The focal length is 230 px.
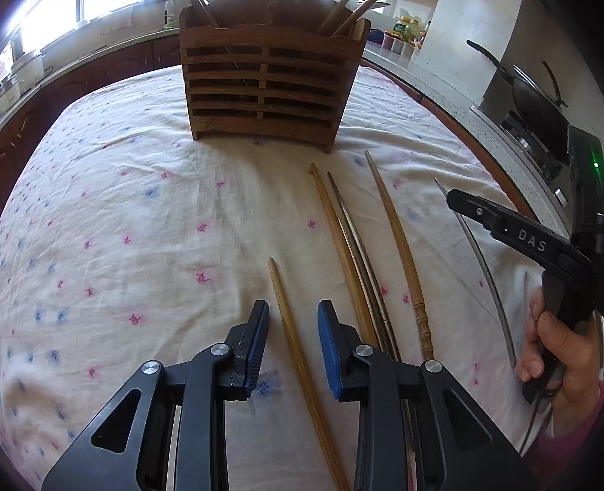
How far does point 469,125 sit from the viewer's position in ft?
1.011

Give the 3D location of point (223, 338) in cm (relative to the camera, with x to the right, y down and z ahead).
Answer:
(-3.5, 4.8, 11.4)

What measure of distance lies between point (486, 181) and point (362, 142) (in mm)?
230

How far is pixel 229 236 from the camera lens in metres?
0.146

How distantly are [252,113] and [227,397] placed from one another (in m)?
0.208

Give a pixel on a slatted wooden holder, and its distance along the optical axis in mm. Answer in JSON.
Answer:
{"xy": [268, 87], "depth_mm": 159}

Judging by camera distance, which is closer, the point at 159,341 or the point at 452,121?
the point at 159,341

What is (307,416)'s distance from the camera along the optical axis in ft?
0.320

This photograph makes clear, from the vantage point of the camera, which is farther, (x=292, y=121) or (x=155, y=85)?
(x=155, y=85)

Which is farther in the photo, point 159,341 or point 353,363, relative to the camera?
point 159,341

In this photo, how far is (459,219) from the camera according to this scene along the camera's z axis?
0.641 feet

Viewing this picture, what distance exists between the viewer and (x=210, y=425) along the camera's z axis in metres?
0.042

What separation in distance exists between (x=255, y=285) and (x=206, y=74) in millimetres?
170

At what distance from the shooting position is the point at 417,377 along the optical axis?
0.198 feet

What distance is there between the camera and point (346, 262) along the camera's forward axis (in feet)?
0.483

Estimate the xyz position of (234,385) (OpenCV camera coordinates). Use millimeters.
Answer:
(-17, 41, 60)

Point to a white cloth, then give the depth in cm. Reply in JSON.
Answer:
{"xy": [151, 234], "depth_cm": 13.7}

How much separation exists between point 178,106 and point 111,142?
3.84 inches

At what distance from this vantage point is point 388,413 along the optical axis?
4.6cm
